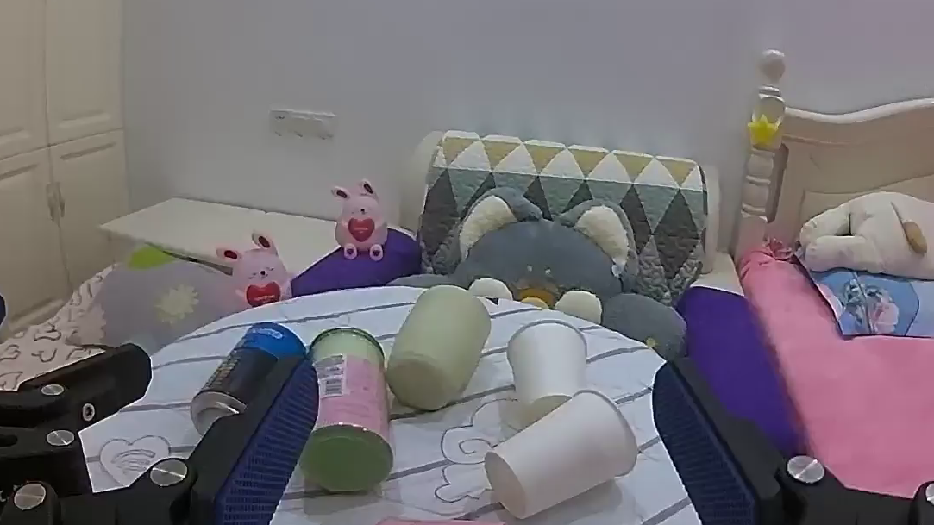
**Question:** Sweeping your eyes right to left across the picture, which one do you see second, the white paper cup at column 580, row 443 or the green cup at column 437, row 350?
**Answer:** The green cup.

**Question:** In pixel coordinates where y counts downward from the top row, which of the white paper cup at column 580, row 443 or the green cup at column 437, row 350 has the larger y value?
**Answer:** The white paper cup.

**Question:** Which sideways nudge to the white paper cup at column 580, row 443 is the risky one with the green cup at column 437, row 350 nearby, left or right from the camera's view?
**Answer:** Left.

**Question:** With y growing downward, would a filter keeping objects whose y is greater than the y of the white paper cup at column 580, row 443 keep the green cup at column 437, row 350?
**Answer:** No.

